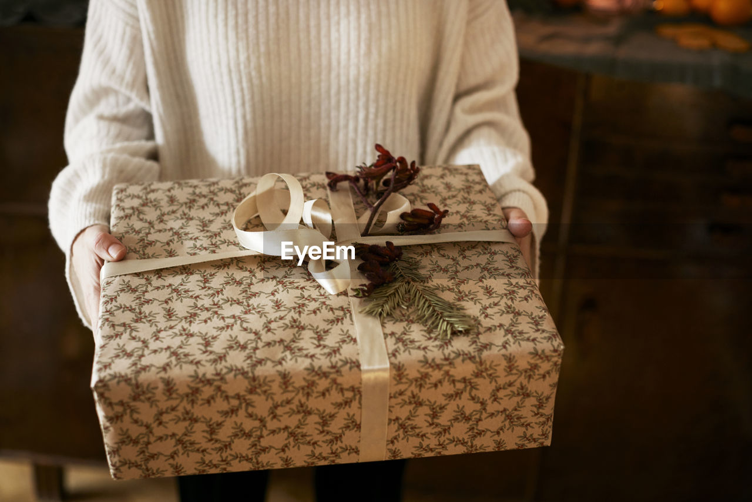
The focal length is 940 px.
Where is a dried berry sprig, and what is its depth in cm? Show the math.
Location: (378, 180)
Endpoints: (332, 190), (414, 163)
Span in pixels = √((414 - 332)² + (190 - 163)²) = 86 px
True span ≈ 8.6 cm
Distance from the camera = focal length × true span / span in pixels = 940 × 8.6 / 86 = 94.0 cm
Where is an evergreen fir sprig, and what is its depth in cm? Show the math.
Location: (418, 300)
Endpoints: (383, 284), (472, 329)
Span in pixels = √((472 - 383)² + (329 - 284)²) = 100 px
True span ≈ 9.0 cm
Distance from the camera = focal length × true span / span in pixels = 940 × 9.0 / 100 = 84.6 cm
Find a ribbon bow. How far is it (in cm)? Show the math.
Location: (312, 230)
Endpoints: (232, 214), (395, 231)
Span in pixels = √((395 - 232)² + (231 - 214)²) = 164 px
True span ≈ 15.8 cm
Distance from the camera = focal length × true span / span in pixels = 940 × 15.8 / 164 = 90.6 cm
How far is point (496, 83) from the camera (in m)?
1.143
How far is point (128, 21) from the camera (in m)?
1.043
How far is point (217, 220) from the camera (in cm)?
92.2
